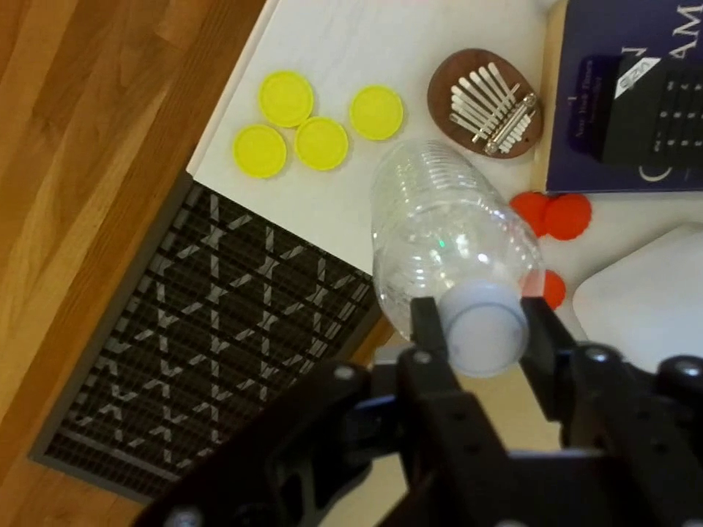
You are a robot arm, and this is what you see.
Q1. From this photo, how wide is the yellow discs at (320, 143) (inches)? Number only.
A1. 1.3

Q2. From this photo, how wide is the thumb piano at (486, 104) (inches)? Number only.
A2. 2.0

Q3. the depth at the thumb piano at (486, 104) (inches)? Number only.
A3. 11.8

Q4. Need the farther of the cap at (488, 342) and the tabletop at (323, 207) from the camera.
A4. tabletop

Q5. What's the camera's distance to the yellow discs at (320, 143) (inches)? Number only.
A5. 12.6

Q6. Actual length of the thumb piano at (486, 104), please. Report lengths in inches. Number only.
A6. 2.8

